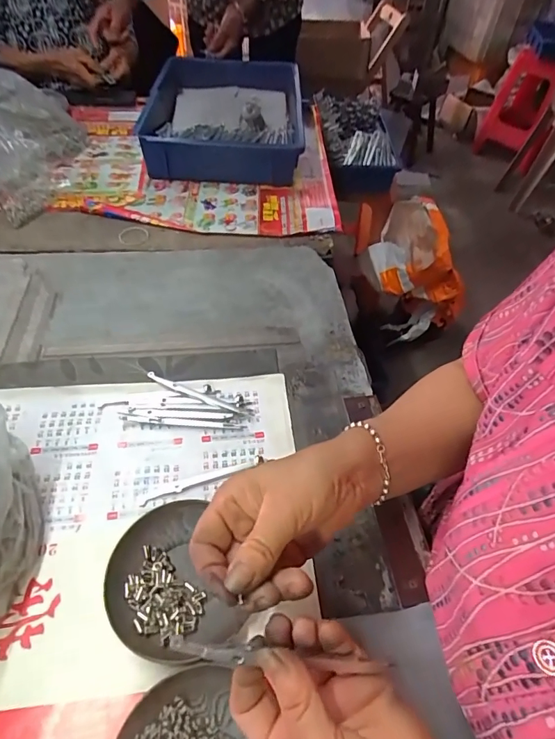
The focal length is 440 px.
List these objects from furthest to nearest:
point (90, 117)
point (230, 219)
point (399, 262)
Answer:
point (399, 262), point (90, 117), point (230, 219)

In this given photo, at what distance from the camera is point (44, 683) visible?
0.304m

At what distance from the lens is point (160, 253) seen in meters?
0.636

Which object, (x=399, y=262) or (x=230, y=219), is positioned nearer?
(x=230, y=219)

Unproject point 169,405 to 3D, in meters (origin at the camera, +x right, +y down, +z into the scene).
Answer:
(-0.113, 0.038, 0.454)

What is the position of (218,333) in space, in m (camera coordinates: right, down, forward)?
(-0.073, -0.045, 0.537)

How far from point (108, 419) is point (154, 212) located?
389 mm

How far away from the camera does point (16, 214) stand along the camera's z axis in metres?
0.658

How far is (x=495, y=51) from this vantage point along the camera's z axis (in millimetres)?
2204

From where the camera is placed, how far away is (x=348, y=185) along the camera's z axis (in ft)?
3.554

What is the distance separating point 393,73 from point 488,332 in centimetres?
209.8

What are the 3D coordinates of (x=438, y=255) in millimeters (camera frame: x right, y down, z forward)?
(373, -263, 1010)

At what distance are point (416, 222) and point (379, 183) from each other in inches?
6.18

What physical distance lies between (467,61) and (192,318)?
2.574m

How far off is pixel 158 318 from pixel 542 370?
420 mm

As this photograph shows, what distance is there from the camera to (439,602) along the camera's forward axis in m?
0.301

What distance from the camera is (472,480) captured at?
0.922 ft

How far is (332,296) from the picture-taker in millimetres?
574

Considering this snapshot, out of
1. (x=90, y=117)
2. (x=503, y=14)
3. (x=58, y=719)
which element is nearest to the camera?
(x=58, y=719)

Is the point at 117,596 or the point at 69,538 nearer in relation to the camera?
the point at 117,596

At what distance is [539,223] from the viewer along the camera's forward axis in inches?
73.39

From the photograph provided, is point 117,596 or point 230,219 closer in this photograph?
point 117,596

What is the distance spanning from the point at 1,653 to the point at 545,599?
360 mm
